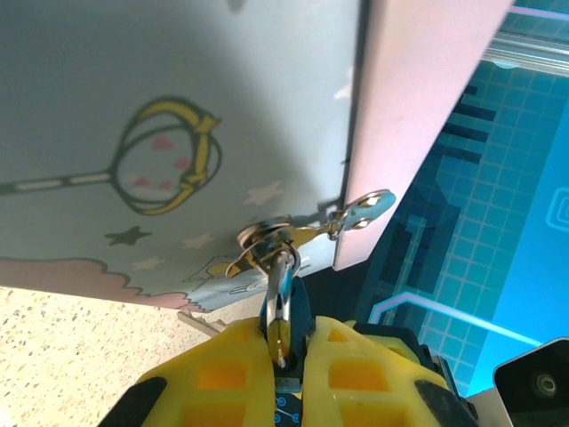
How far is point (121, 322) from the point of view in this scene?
0.768ft

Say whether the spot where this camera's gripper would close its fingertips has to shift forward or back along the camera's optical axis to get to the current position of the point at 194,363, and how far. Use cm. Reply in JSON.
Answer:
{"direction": "back", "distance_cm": 2.5}

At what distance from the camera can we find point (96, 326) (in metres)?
0.211

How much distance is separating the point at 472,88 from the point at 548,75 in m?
0.131

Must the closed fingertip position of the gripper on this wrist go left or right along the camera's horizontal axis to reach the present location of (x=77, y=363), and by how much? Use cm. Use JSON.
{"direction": "left", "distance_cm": 12.5}

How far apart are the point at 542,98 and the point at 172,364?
0.800m

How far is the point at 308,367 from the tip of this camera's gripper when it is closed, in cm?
2.8

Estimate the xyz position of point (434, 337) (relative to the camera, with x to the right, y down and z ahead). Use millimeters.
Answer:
(284, 236, 652)

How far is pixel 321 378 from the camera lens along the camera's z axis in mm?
63

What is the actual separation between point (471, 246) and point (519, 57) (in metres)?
0.364

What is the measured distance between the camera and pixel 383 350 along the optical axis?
0.073 metres

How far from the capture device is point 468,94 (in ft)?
2.195

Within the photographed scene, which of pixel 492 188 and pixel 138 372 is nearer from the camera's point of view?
pixel 138 372

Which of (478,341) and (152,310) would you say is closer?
(152,310)

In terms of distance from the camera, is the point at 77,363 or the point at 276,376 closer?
the point at 276,376

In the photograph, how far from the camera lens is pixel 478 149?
2.163ft

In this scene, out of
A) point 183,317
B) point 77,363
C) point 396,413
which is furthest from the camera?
point 183,317

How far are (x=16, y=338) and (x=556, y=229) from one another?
2.529 ft

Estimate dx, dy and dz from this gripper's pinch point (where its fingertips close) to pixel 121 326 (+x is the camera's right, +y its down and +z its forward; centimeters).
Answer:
(-11.3, 4.4, 14.2)

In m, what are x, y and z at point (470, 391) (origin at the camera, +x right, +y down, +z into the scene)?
(0.344, 0.330, 0.631)

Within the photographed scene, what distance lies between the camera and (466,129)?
0.667 meters

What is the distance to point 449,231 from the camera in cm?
66.1

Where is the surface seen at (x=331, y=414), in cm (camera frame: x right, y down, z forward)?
(0.7, 3.2, 5.4)

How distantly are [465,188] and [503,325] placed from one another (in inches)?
10.27

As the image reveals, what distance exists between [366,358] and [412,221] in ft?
2.139

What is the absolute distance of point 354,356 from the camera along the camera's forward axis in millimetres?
70

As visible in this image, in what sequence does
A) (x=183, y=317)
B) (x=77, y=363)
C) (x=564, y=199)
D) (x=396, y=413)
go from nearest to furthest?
(x=396, y=413), (x=77, y=363), (x=183, y=317), (x=564, y=199)
